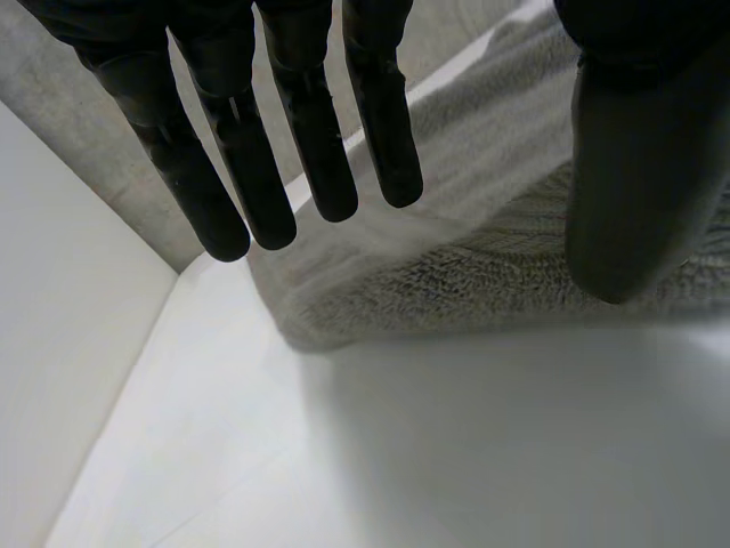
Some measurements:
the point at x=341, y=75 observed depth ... 24 inches
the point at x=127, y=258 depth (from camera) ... 23 inches
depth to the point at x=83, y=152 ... 23 inches
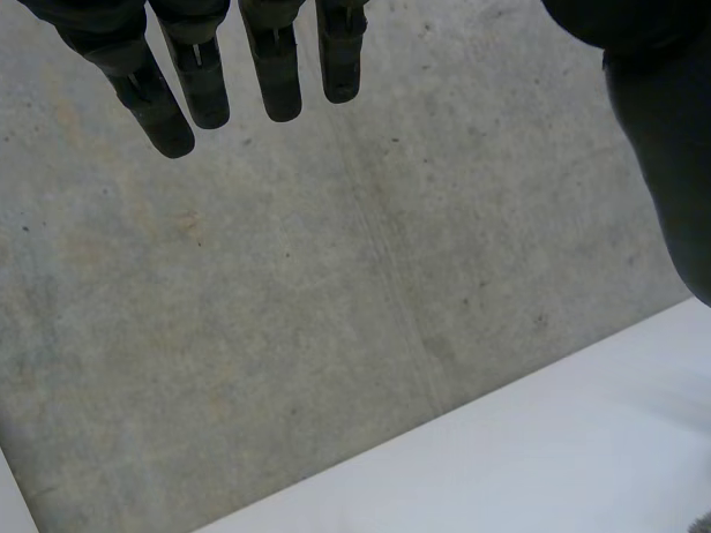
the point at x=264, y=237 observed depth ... 25 inches
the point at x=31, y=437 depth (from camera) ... 23 inches
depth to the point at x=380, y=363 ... 27 inches
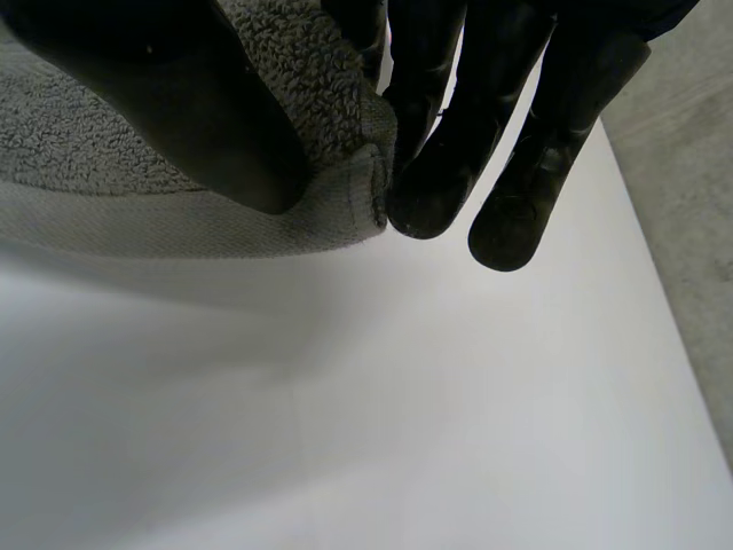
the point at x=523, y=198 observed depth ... 4 inches
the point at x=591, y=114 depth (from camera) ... 4 inches
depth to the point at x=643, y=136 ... 23 inches
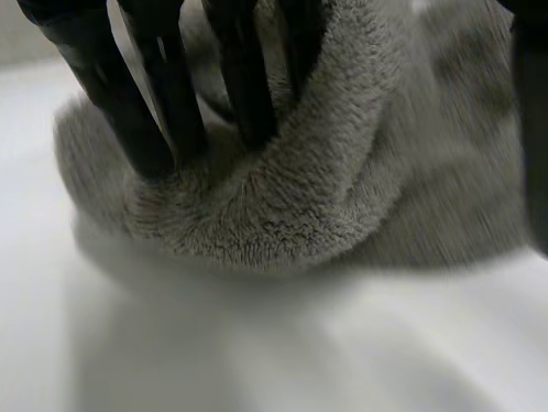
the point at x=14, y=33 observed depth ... 26 inches
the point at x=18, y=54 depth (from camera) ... 26 inches
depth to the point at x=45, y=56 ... 27 inches
